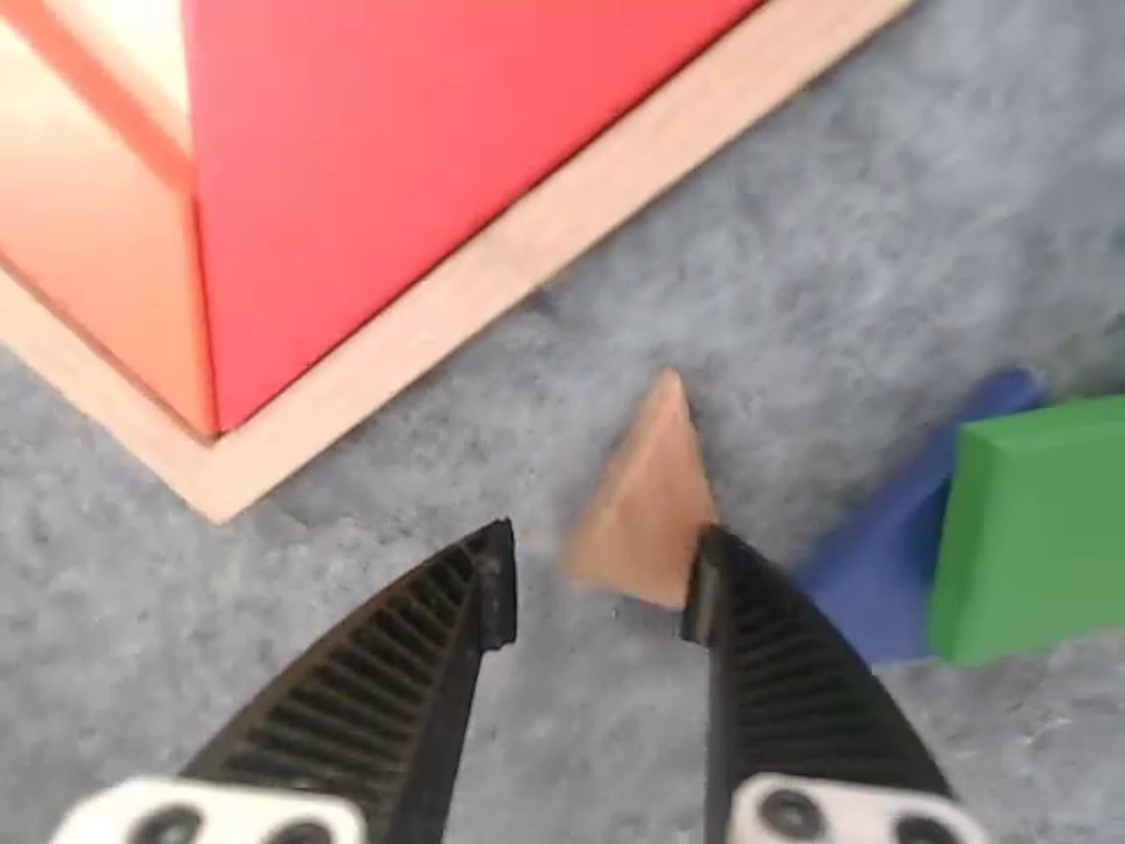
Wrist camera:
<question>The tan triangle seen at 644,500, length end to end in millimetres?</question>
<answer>roughly 32mm</answer>
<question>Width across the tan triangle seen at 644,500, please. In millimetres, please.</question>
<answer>roughly 18mm</answer>
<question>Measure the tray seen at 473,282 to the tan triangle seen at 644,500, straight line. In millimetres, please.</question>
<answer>roughly 42mm</answer>
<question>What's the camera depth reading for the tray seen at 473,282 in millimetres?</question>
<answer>roughly 104mm</answer>
